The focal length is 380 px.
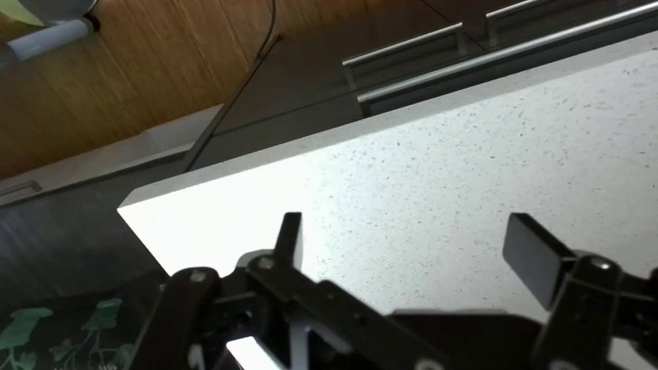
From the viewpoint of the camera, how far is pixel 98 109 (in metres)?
1.35

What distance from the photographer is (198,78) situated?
127.3 cm

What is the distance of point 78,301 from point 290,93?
3.033 feet

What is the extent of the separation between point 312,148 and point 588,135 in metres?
0.25

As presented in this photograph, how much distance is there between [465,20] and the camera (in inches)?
23.46

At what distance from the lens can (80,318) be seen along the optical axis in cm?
100.7

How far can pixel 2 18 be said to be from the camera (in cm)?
119.7

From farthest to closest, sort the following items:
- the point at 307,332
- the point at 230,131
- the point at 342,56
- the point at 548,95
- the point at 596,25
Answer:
1. the point at 342,56
2. the point at 230,131
3. the point at 596,25
4. the point at 548,95
5. the point at 307,332

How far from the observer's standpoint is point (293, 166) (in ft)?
1.22

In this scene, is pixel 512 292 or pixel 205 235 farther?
pixel 512 292

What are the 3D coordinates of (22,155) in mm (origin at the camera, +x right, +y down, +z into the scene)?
(-1212, -120, 1481)

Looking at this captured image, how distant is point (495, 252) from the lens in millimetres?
423

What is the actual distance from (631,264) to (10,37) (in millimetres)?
1697

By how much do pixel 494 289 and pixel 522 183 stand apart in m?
0.15

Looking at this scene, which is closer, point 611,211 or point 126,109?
point 611,211

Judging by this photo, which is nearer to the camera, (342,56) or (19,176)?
(342,56)

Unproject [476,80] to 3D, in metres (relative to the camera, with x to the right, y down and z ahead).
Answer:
(0.147, -0.107, 0.382)

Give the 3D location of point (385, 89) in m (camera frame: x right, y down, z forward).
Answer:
(0.058, -0.105, 0.408)

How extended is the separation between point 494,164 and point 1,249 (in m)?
1.25

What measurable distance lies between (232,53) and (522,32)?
3.150 ft

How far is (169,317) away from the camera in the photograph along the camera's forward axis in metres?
0.09

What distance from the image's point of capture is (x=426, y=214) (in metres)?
0.40

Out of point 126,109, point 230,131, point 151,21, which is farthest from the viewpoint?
point 126,109
